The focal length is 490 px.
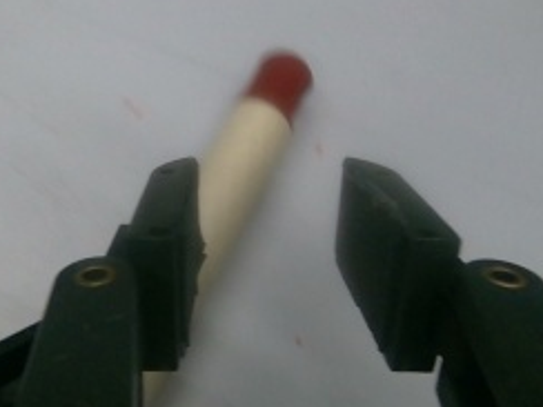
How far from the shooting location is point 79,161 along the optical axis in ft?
0.552

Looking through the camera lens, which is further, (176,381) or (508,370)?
(176,381)

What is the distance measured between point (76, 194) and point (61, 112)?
0.037m

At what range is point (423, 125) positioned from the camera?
0.659 ft

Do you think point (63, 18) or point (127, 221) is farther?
point (63, 18)

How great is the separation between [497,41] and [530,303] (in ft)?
0.662

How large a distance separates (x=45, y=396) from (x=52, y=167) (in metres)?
0.134

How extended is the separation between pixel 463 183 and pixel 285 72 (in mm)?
81

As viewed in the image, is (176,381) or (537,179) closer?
(176,381)

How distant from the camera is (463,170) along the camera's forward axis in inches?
7.61

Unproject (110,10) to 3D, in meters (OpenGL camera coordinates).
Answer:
(-0.072, 0.086, -0.206)

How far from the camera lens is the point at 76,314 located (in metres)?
0.060

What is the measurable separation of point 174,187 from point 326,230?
90 millimetres

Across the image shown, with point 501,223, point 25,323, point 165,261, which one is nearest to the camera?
point 165,261

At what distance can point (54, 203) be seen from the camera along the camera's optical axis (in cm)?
15.9

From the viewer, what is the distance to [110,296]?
63 mm

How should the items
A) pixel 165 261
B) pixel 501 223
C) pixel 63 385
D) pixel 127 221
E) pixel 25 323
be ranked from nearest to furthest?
1. pixel 63 385
2. pixel 165 261
3. pixel 25 323
4. pixel 127 221
5. pixel 501 223

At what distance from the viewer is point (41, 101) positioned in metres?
0.178

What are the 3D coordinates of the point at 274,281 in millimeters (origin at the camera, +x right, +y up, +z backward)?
(1, -25, -160)

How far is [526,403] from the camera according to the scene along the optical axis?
0.053 metres

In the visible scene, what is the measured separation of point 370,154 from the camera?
19.0 cm

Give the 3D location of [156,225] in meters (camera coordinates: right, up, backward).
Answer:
(-0.019, -0.004, -0.078)

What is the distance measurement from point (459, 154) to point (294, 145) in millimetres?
66
